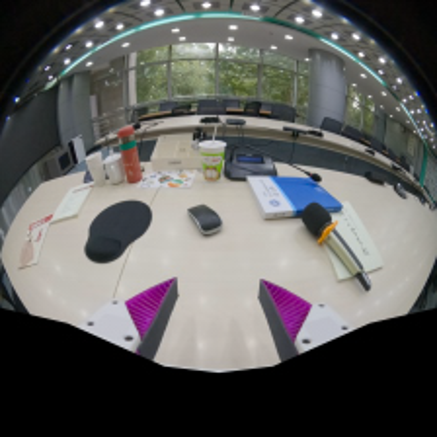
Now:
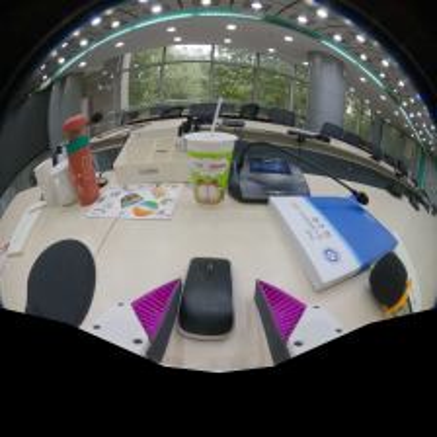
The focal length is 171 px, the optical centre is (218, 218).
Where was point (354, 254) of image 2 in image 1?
[291, 204]
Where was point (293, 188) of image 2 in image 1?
[265, 171]
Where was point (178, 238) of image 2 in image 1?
[195, 196]
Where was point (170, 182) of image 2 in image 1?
[189, 168]
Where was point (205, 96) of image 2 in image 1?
[212, 89]
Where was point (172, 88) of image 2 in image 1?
[179, 82]
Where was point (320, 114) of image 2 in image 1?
[321, 108]
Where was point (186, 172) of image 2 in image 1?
[198, 163]
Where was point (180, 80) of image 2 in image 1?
[186, 74]
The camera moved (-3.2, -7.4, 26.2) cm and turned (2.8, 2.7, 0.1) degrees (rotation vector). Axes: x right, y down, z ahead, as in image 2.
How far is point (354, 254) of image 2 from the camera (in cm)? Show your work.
In image 1: (291, 204)
Lens distortion: too large to triangulate
Estimated depth ~ 20.5 cm
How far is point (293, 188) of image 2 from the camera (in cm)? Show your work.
In image 1: (265, 171)
Lens distortion: too large to triangulate
Estimated depth ~ 36.8 cm
